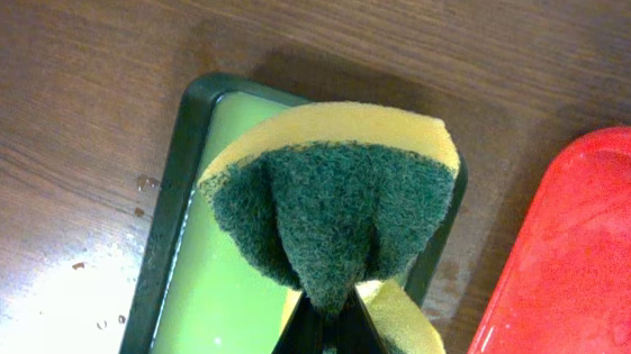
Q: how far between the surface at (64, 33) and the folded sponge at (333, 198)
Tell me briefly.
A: Around 31.8 cm.
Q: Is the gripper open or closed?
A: Closed on the sponge
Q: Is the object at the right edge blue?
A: No, the object at the right edge is red.
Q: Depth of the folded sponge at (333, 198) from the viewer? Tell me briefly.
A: Roughly 7.7 cm.
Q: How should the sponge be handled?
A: Pinch it firmly enough that it doesn't slip, since it is soft and bends easily.
